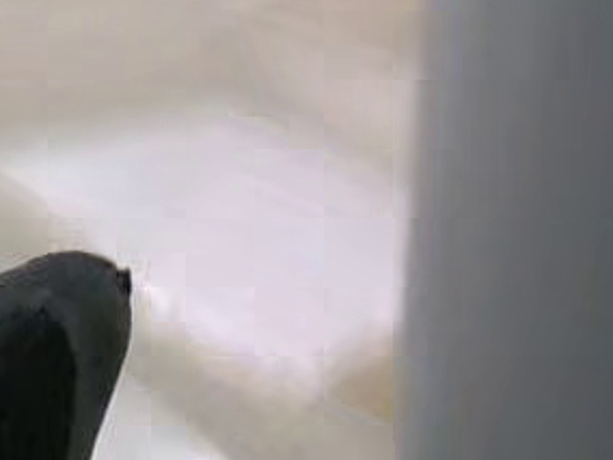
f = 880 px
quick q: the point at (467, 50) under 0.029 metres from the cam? No
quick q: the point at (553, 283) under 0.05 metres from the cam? No
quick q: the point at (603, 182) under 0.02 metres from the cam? No
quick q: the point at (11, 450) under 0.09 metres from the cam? Yes
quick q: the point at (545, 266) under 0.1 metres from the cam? Yes
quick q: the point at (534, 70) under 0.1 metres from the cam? Yes
